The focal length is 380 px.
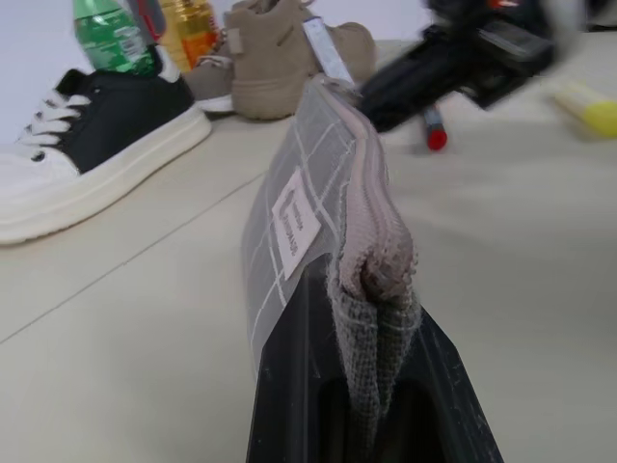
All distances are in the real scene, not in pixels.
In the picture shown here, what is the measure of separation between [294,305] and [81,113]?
36.6 centimetres

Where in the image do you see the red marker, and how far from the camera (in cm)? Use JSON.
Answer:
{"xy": [433, 131], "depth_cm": 31.9}

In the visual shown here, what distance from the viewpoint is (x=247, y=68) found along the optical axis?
0.430 m

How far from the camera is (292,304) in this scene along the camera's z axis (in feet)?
0.239

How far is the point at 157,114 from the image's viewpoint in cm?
39.9

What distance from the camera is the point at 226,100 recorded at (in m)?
0.485

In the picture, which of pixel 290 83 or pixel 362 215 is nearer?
pixel 362 215

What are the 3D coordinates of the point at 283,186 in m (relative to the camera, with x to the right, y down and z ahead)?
(-0.011, -0.021, 0.167)

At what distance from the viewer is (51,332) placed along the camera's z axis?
0.233 meters

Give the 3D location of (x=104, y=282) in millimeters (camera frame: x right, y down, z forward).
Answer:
(-142, 34, 265)

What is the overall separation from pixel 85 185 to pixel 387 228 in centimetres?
35.4

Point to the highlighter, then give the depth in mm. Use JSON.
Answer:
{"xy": [586, 100], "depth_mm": 319}

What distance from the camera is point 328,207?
11.8cm

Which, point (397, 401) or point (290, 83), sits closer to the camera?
point (397, 401)

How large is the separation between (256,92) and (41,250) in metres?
0.269

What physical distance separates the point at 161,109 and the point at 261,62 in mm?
122

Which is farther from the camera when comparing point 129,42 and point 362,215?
point 129,42

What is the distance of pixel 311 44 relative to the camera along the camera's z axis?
450 millimetres

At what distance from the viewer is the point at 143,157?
1.273 feet
